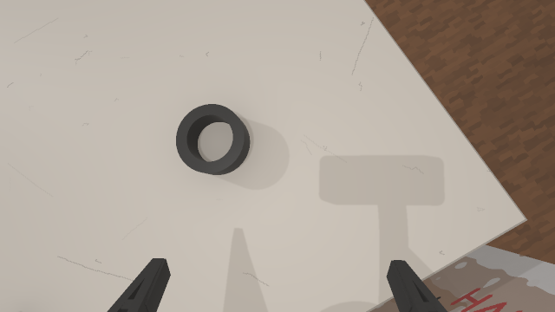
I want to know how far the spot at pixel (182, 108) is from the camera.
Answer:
21.4 centimetres
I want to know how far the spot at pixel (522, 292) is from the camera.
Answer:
18.9 centimetres
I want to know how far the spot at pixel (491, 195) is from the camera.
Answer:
18.3 centimetres
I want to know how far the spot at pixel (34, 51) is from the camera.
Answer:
23.5 centimetres
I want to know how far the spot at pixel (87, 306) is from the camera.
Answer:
20.1 centimetres
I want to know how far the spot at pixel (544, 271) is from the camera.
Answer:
19.5 centimetres
